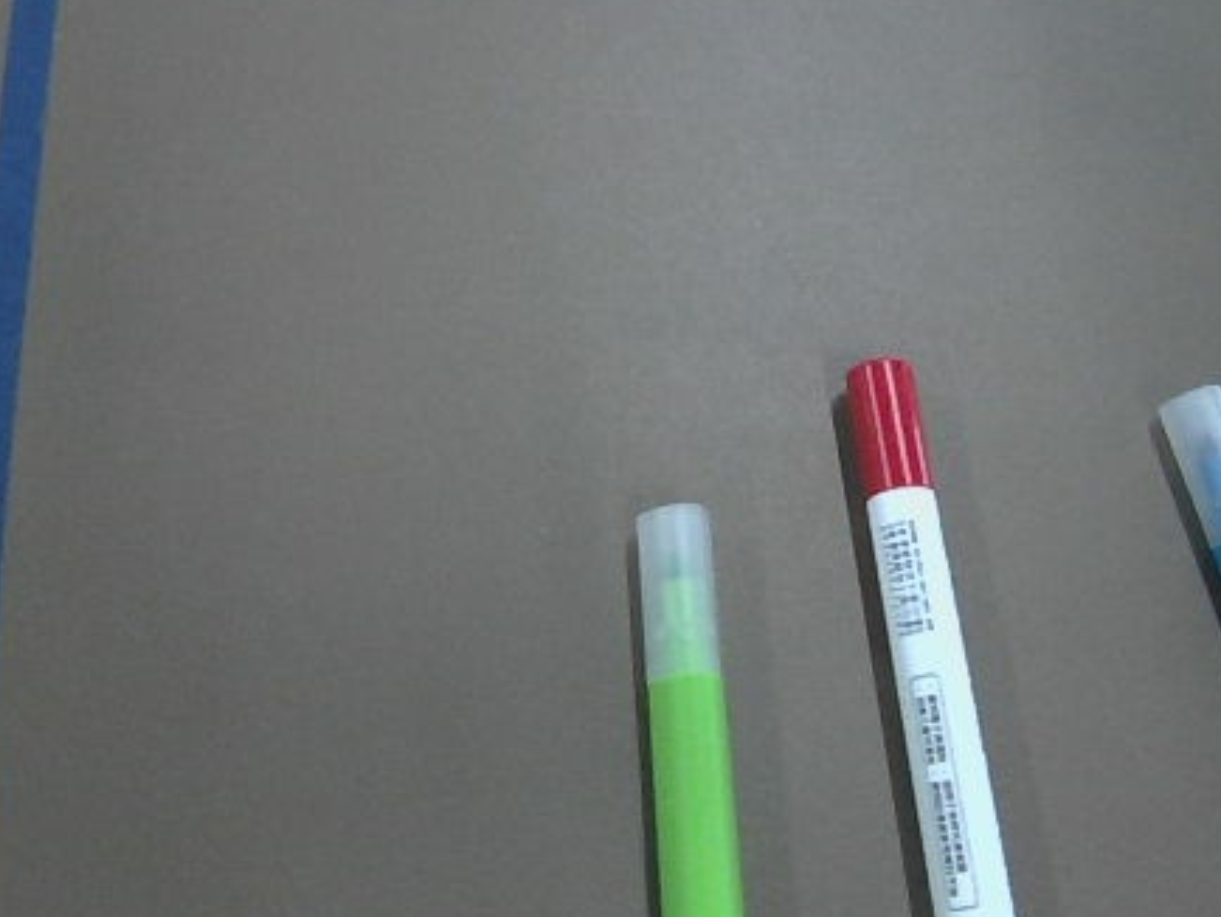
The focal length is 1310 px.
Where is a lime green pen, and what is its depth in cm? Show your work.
Pixel: (687, 713)
Edges: (653, 787), (729, 782)
Span in pixels = sqrt((729 - 653)^2 + (787 - 782)^2) = 76 px
Physical span ≈ 1.5 cm
Distance from the camera = focal length * physical span / span in pixels = 1310 * 1.5 / 76 = 25.9 cm
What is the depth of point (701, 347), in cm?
30.3
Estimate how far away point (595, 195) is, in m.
0.315
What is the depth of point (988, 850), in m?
0.251
